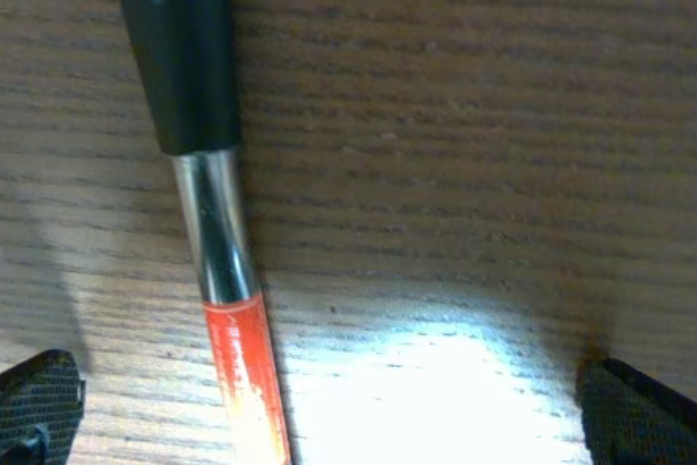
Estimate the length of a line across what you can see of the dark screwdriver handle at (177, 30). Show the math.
Actual size ≈ 1.4 cm
Edges: (130, 38), (230, 22)
Size in pixels = √((230 - 130)² + (38 - 22)²) = 101 px
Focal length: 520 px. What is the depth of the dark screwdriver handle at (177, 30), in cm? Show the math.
Depth = focal length × actual size / size in pixels = 520 × 1.4 / 101 = 7.2 cm
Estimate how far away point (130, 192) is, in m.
0.090
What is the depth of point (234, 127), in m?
0.076
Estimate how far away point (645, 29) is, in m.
0.076
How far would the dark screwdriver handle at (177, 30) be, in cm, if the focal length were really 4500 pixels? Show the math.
Depth = focal length × actual size / size in pixels = 4500 × 1.4 / 101 = 62.4 cm
